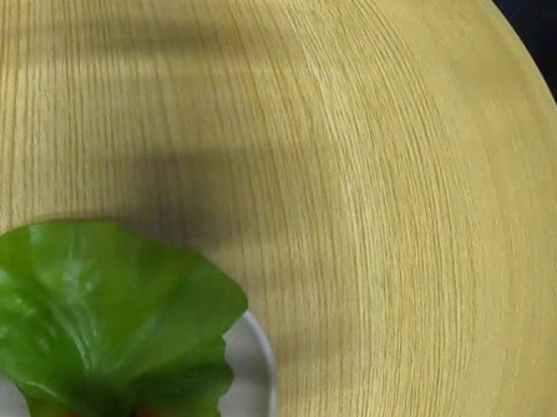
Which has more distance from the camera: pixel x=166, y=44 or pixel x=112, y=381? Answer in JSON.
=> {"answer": "pixel x=166, y=44"}
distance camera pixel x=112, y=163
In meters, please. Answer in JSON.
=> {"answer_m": 0.156}
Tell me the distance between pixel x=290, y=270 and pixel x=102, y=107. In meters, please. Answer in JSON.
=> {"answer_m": 0.114}
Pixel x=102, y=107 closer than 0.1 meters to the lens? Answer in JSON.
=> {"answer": false}
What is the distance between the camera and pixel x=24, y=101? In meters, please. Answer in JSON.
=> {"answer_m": 0.148}
